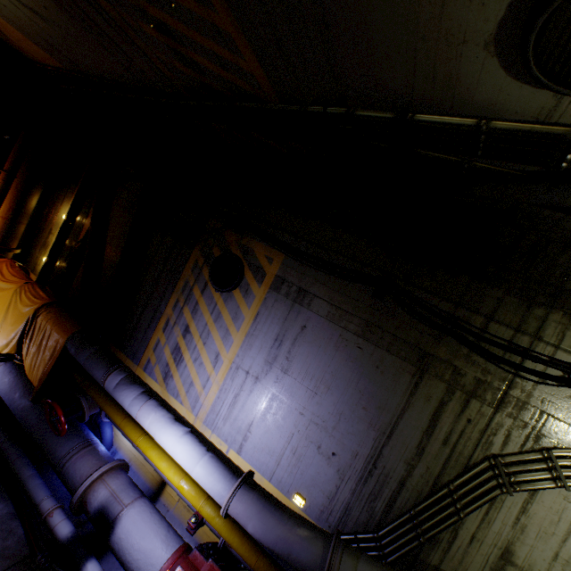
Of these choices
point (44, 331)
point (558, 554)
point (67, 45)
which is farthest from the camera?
point (44, 331)

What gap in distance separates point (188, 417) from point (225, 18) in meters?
6.12

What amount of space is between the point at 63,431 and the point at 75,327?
1.89 m

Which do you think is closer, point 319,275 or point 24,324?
point 319,275

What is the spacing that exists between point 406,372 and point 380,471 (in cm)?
153

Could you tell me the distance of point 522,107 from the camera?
2.11 meters

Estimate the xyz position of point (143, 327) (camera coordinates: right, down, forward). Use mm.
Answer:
(-3252, 968, 6523)

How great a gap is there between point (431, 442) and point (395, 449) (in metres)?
0.51

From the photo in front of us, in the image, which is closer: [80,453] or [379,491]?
[379,491]

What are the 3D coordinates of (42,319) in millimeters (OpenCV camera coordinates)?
(-5056, 714, 5938)

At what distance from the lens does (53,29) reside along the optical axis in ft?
15.2

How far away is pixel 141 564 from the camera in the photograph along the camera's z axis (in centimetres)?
416

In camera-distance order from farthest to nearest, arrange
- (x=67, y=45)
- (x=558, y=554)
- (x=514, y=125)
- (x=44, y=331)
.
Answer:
(x=44, y=331) → (x=67, y=45) → (x=558, y=554) → (x=514, y=125)

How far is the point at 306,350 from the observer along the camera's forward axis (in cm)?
501

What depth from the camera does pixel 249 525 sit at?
146 inches

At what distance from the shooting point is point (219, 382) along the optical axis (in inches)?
219

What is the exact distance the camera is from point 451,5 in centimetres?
171

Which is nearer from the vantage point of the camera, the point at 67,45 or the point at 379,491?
the point at 379,491

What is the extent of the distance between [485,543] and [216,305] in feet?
17.8

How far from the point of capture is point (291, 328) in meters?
5.17

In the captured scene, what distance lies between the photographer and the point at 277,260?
18.0 ft

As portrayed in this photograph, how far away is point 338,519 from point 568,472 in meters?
3.10

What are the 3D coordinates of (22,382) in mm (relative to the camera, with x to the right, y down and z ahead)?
(-5608, 2066, 6094)
